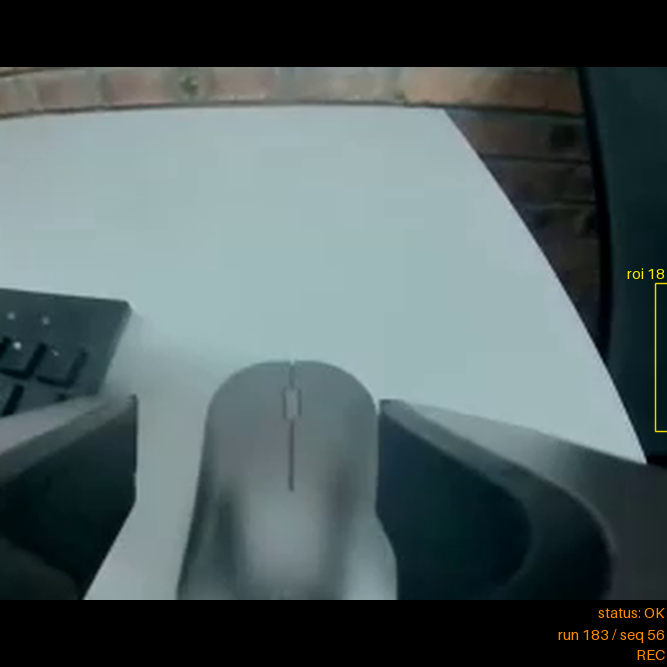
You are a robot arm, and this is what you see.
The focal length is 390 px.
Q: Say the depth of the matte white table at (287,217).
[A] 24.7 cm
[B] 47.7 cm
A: [A]
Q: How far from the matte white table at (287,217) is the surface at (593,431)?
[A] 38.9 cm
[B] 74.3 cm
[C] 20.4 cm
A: [C]
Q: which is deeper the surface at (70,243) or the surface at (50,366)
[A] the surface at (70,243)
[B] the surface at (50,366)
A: [A]
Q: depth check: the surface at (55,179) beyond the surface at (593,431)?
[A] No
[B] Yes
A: [B]
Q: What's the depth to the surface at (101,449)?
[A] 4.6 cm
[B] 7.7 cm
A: [B]
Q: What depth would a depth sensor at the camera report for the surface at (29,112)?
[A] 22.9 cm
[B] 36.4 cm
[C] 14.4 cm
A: [B]
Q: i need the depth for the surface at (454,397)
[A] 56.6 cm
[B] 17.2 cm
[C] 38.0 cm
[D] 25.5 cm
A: [B]
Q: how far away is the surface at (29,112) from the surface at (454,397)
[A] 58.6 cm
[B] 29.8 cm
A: [A]
